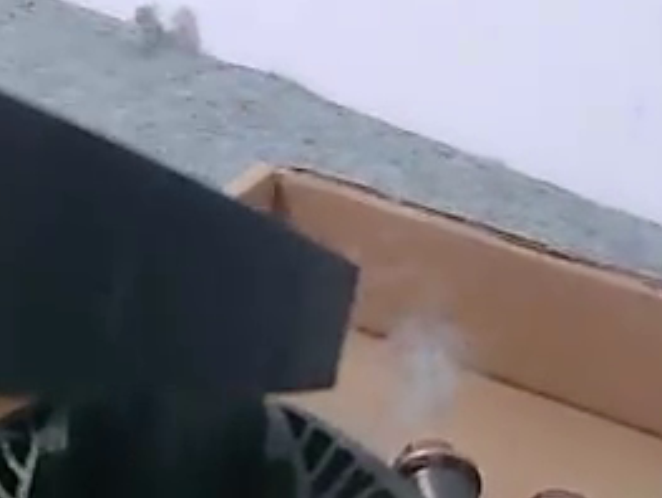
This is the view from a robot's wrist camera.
how far apart pixel (x=169, y=28) and pixel (x=600, y=11)
(Unit: cm)
21.8 centimeters
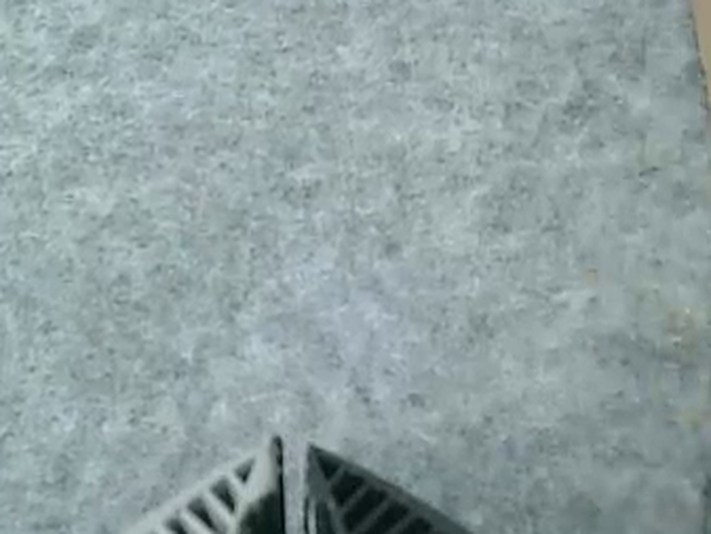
how far apart pixel (x=309, y=15) and pixel (x=541, y=136)
(Unit: cm)
5.9 centimeters
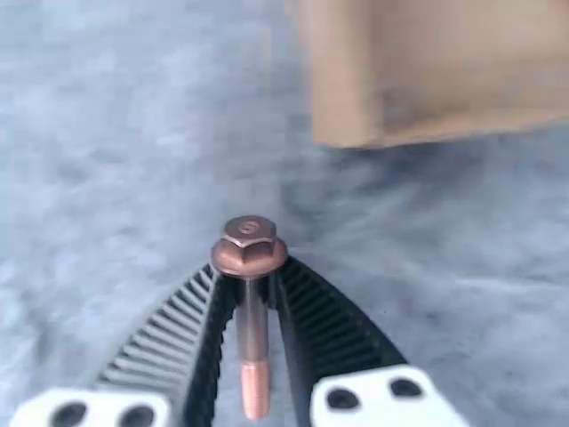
how far apart pixel (x=36, y=69) and pixel (x=526, y=223)
(Unit: cm)
15.3 centimeters
